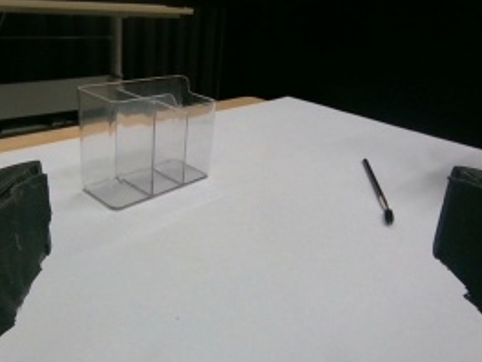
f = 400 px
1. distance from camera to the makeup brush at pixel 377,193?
The camera is 43.7 centimeters from the makeup brush at pixel 377,193.
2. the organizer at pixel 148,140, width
Just about 13.3 centimeters.
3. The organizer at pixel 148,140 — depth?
Depth: 35.8 centimeters.
